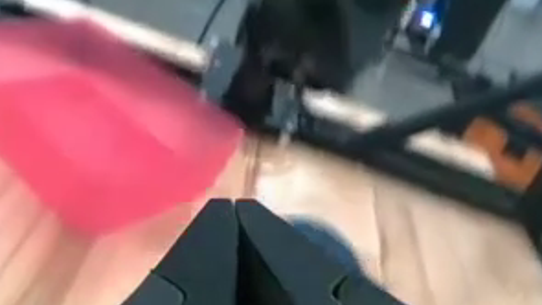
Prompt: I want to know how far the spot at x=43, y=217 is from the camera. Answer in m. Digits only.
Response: 0.471

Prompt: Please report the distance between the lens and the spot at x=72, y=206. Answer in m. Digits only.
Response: 0.466

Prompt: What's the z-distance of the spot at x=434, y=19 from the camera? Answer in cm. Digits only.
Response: 409.6

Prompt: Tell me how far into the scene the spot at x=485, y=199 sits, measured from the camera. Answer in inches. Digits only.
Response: 30.9

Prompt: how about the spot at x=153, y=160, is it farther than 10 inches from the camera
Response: yes

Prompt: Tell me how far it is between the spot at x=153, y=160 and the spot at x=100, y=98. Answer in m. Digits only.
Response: 0.119

